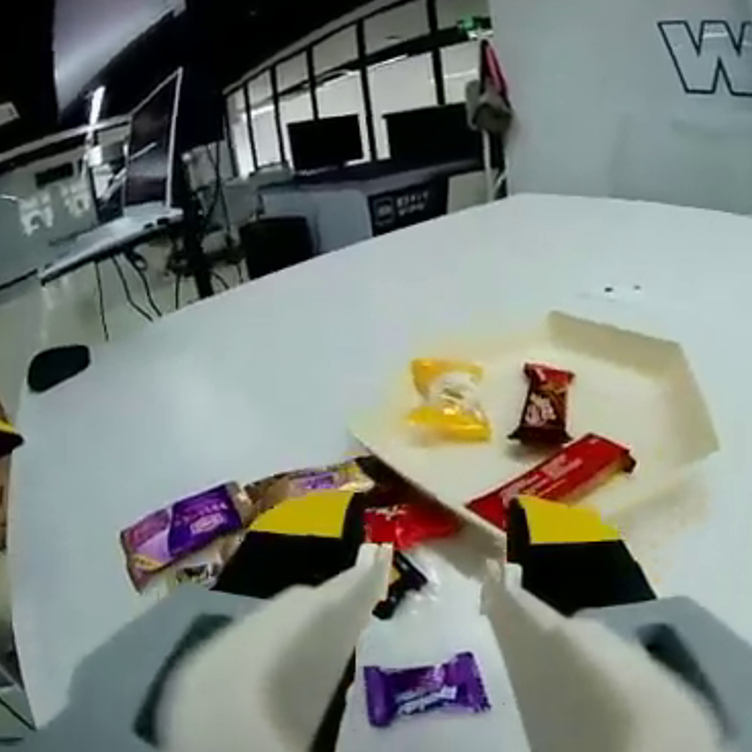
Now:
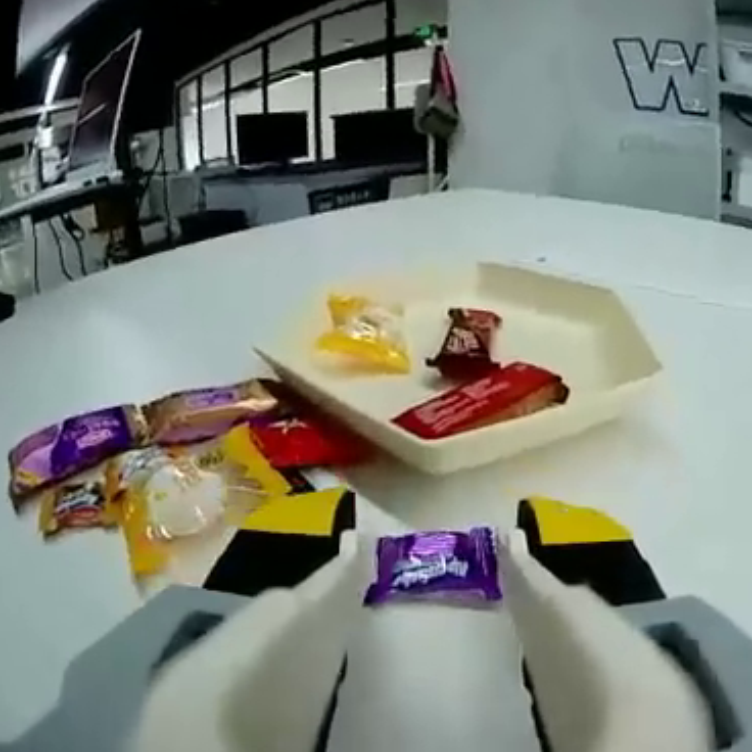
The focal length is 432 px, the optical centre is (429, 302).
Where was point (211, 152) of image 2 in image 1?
[264, 157]
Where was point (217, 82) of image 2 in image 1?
[264, 88]
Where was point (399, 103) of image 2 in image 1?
[449, 97]
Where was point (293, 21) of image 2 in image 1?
[334, 24]
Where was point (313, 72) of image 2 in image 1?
[360, 71]
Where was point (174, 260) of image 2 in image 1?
[242, 301]
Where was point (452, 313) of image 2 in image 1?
[528, 372]
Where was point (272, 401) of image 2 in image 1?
[371, 483]
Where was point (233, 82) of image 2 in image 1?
[280, 87]
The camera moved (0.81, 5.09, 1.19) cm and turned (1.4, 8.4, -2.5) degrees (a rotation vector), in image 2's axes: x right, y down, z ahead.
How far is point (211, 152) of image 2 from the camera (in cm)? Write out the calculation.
Same point in image 1: (264, 157)
Lens distortion: too large to triangulate
Depth by eye ≈ 476.9 cm
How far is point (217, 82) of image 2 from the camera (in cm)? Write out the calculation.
Same point in image 1: (264, 88)
Lens distortion: too large to triangulate
Depth by eye ≈ 447.8 cm
